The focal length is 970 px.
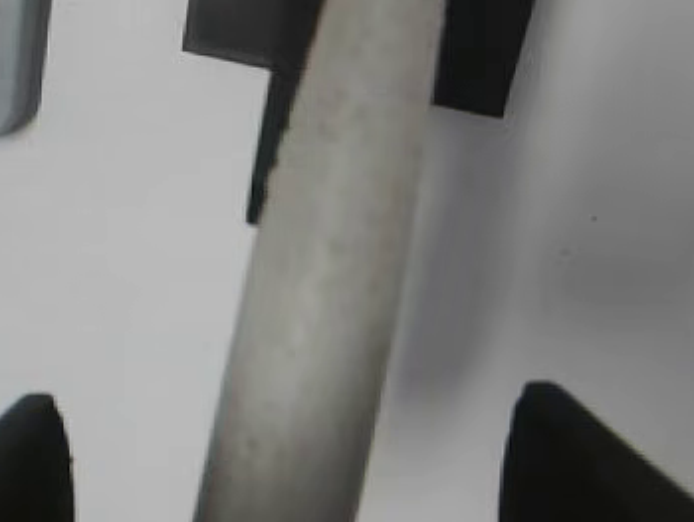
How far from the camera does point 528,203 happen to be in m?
0.241

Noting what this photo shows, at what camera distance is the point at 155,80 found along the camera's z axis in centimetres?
23.3

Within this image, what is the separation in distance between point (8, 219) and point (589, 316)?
0.151 meters

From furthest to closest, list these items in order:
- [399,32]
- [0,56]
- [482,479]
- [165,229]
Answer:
[482,479] → [165,229] → [0,56] → [399,32]

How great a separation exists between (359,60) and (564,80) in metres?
0.147

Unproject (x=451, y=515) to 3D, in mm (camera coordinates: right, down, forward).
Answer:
(29, 71, 276)

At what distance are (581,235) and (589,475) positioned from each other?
0.154 metres

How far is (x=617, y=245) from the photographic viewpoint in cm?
24.4

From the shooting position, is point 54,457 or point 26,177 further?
point 26,177

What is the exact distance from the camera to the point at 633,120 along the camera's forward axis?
0.765ft

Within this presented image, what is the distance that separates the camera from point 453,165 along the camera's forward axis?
0.238 m

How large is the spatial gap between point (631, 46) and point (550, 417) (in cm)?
14.3

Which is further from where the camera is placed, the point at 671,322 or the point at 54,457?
the point at 671,322

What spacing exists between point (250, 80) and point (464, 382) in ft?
0.318

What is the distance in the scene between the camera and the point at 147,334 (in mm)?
257

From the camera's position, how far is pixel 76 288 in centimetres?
25.3

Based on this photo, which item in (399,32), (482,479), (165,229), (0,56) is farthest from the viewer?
(482,479)

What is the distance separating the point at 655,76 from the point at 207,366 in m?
0.133

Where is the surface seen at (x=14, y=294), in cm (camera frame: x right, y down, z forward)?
(-8.8, 0.9, 25.4)

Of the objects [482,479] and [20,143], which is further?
[482,479]

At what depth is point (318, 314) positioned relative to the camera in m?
0.096

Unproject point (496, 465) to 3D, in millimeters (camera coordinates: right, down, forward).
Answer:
(41, 56, 269)

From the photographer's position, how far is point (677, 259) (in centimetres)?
24.6
